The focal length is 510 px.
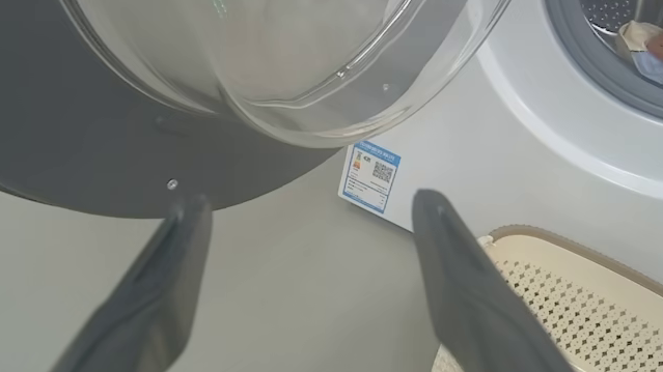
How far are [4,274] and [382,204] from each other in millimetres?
460

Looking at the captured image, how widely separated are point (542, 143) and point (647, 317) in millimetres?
221

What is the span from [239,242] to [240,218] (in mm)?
43

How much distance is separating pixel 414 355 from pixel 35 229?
1.556 ft

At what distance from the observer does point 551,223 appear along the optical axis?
59.4 centimetres

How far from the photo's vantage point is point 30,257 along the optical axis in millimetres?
597

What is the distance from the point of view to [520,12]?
489 millimetres

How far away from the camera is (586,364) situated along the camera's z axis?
24.54 inches

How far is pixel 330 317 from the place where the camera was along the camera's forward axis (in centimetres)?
61.5

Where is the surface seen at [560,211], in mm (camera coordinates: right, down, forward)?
(258, 29, 581)

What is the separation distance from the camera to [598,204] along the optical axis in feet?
1.817

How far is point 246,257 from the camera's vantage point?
2.158ft

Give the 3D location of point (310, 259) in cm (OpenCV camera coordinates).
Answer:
(-2.5, 9.4, 67.3)

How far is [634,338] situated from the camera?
1.917 ft

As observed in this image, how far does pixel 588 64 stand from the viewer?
19.27 inches

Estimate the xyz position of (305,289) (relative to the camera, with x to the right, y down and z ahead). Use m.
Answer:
(-0.030, 0.124, 0.637)
